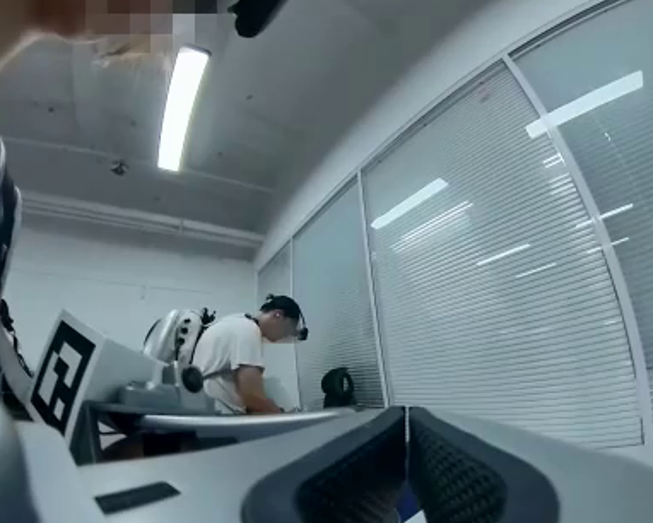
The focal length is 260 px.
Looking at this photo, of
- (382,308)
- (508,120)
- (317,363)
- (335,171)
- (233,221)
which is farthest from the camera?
(233,221)

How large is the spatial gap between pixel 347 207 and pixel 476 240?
3.372 feet

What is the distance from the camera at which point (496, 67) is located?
0.879 metres

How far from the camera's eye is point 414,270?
1.152 m

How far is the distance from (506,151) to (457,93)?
49.6 cm

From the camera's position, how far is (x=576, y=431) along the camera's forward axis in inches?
16.97

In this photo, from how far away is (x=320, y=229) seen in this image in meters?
2.076

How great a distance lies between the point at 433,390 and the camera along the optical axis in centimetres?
94.7

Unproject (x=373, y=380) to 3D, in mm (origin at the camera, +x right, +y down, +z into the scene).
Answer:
(228, 639, 1278)

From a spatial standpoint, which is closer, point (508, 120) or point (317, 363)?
point (508, 120)

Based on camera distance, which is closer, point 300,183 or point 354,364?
point 354,364

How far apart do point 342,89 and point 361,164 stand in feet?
3.530

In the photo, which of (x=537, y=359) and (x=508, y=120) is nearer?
(x=537, y=359)

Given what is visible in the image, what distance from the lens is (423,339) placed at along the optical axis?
1.043 m

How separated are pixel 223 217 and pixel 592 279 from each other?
3.850 m

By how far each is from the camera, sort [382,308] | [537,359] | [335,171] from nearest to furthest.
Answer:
[537,359]
[382,308]
[335,171]

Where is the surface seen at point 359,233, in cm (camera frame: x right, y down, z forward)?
(20.2, -17.7, 159.0)

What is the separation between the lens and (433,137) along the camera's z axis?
118.3 centimetres

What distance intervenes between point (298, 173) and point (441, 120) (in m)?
1.786

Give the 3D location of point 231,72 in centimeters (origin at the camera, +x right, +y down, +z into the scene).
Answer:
(-102.6, -182.7, 229.1)

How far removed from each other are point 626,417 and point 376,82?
7.725ft

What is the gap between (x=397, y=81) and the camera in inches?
60.01

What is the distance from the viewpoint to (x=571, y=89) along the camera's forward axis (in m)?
0.573
